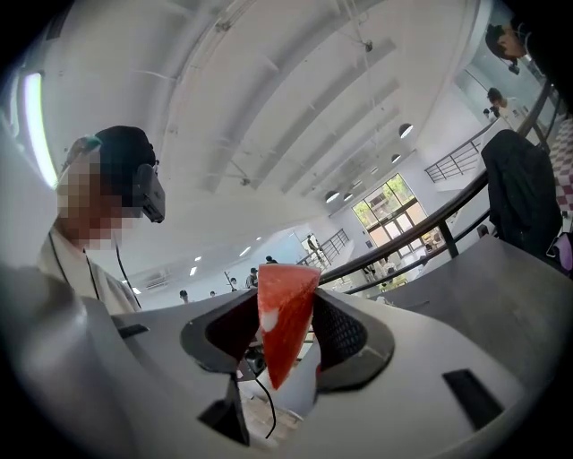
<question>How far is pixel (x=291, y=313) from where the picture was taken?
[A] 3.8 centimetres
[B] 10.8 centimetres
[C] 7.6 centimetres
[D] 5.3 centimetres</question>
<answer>[C]</answer>
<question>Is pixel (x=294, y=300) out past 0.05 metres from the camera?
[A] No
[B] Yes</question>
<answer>[B]</answer>
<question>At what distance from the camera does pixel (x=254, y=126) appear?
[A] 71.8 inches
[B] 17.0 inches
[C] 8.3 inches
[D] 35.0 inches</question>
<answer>[A]</answer>
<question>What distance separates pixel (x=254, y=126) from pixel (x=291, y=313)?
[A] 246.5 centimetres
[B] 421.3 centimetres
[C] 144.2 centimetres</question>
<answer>[A]</answer>
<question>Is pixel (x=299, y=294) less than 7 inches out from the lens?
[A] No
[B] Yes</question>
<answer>[B]</answer>
